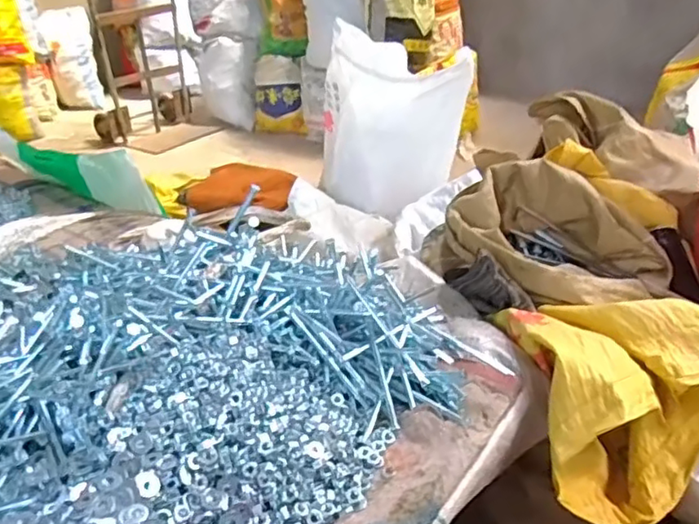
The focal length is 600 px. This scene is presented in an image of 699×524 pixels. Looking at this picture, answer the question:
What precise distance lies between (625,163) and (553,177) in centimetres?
25.2

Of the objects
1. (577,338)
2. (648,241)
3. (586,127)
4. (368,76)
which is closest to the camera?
(577,338)

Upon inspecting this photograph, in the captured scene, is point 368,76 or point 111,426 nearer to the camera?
point 111,426

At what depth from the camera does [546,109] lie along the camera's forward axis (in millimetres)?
1130

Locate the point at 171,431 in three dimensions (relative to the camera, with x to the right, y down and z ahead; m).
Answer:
(-0.159, 0.152, 0.535)

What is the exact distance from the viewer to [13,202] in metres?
1.150

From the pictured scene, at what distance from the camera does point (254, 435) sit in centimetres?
53.3

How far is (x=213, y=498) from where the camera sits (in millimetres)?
500

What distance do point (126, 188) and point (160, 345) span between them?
0.594 m

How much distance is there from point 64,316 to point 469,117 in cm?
246.5

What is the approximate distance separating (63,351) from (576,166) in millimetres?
775

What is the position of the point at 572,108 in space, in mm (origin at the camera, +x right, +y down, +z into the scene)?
(408, -280, 1119)

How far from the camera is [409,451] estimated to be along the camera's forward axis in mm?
570

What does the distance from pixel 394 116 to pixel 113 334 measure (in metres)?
0.880

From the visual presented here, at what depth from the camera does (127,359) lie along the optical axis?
596 millimetres

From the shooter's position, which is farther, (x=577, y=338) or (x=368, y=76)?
(x=368, y=76)

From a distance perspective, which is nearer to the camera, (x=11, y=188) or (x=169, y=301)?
(x=169, y=301)

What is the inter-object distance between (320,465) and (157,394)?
169 millimetres

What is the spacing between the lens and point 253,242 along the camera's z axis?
72.8cm

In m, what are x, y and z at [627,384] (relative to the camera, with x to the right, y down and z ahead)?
(0.281, 0.124, 0.599)

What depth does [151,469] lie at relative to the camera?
1.668ft

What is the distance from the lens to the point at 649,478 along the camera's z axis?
0.650m

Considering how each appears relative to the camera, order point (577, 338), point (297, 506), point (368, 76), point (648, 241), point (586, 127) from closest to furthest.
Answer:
point (297, 506)
point (577, 338)
point (648, 241)
point (586, 127)
point (368, 76)
